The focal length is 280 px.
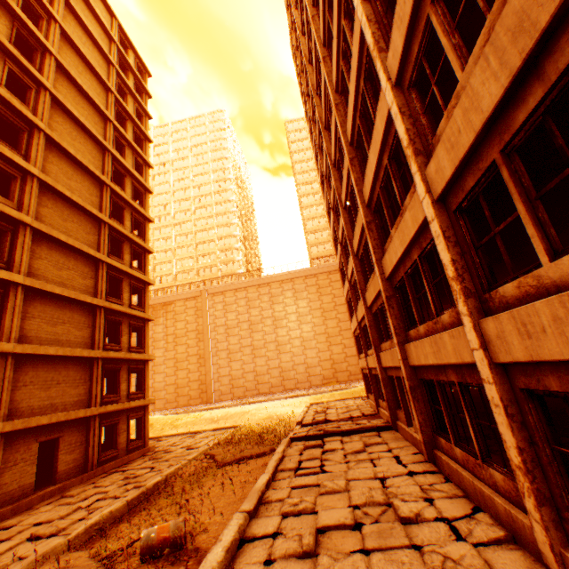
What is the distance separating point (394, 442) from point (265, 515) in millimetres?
6300

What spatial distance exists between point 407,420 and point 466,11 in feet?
41.1

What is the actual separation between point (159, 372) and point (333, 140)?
4462 centimetres

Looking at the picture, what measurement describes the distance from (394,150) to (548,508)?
7.66m

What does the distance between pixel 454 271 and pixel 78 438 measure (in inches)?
738

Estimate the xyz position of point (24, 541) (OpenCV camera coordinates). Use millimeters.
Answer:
(-7791, 7711, 8523)

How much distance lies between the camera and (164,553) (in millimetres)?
6000

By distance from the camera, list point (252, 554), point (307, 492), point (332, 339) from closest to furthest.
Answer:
1. point (252, 554)
2. point (307, 492)
3. point (332, 339)

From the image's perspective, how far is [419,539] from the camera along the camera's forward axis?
198 inches

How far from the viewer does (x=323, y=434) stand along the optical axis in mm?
13680

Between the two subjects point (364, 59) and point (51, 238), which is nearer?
point (364, 59)

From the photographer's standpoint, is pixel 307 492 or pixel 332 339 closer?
pixel 307 492

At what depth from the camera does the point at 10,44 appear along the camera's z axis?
577 inches

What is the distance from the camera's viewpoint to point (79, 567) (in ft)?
18.9

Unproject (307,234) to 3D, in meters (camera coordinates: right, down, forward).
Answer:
(4.77, -10.57, 59.84)

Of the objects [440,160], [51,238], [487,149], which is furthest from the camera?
[51,238]

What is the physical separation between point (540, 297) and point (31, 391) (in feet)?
59.2

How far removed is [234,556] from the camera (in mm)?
5363

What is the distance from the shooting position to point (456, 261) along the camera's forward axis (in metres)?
5.06

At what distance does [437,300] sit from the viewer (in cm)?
673

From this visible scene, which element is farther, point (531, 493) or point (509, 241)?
point (509, 241)

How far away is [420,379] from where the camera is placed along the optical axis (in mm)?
8859

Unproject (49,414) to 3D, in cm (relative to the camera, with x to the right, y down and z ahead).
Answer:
(-1086, 602, 1314)
